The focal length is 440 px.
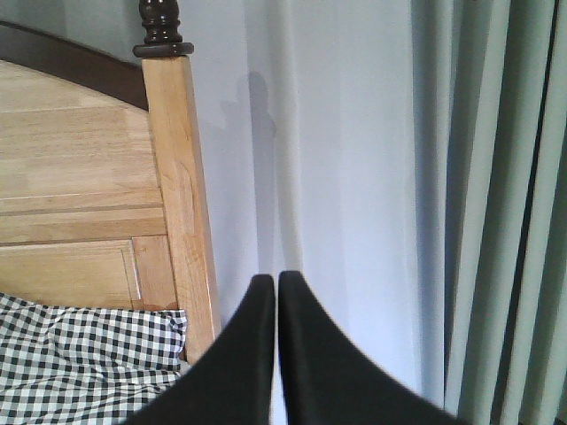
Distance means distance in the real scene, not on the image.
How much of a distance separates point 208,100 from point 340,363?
0.80m

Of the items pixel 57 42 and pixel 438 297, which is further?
pixel 438 297

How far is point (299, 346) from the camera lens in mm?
82

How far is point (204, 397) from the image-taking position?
6.6 cm

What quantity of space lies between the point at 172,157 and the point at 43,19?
1.180 ft

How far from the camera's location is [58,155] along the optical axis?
2.405 feet

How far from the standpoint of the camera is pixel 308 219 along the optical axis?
2.685ft

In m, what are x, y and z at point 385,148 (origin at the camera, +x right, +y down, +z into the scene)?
(0.208, -0.085, 0.823)

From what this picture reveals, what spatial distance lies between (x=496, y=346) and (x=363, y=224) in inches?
19.44

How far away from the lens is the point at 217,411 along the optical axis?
61mm

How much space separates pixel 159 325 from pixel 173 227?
185mm

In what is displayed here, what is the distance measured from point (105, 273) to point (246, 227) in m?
0.28

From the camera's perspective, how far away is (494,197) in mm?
970

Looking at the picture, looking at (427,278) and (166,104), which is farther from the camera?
(427,278)

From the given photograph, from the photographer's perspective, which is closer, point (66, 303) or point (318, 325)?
point (318, 325)

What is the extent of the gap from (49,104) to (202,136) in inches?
10.38

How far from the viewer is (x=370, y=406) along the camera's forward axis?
0.203ft

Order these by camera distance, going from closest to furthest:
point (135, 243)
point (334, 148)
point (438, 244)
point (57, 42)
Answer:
point (57, 42), point (135, 243), point (334, 148), point (438, 244)

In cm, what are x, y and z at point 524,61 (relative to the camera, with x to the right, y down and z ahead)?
(48.1, -25.6, 85.9)

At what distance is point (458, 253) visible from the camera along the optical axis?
0.97 metres

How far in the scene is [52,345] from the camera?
29.25 inches

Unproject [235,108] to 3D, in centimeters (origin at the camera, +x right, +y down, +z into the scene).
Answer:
(-7.5, -16.3, 83.9)

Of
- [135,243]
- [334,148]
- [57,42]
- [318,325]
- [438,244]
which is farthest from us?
[438,244]
